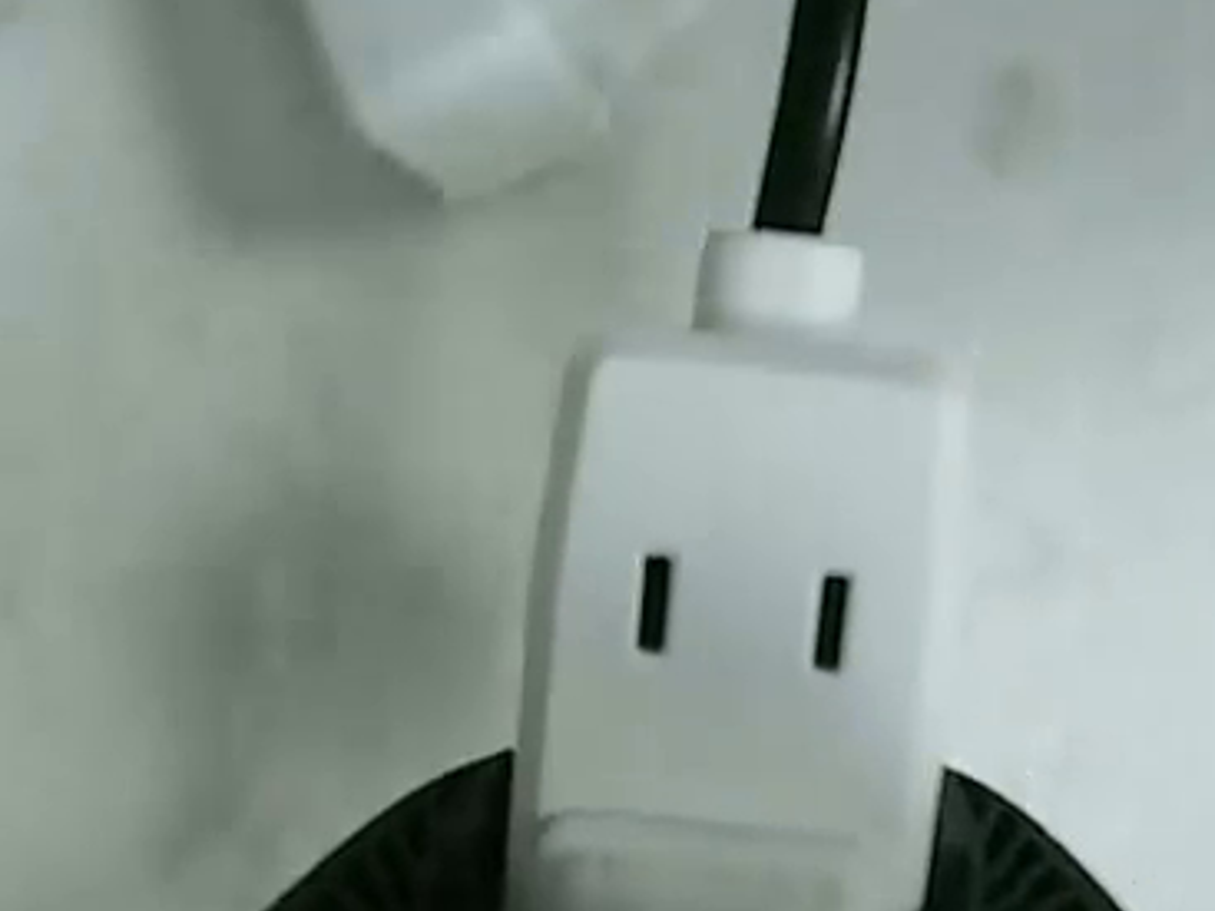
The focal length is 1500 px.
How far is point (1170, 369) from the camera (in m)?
0.168
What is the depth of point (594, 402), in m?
0.114
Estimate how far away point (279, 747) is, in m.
0.166
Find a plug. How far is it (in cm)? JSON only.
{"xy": [743, 594], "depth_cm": 11.2}
